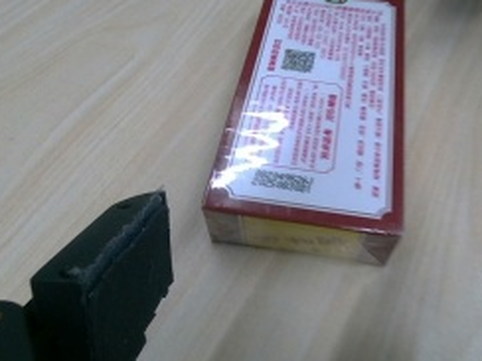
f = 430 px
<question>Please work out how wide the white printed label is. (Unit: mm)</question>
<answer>50</answer>
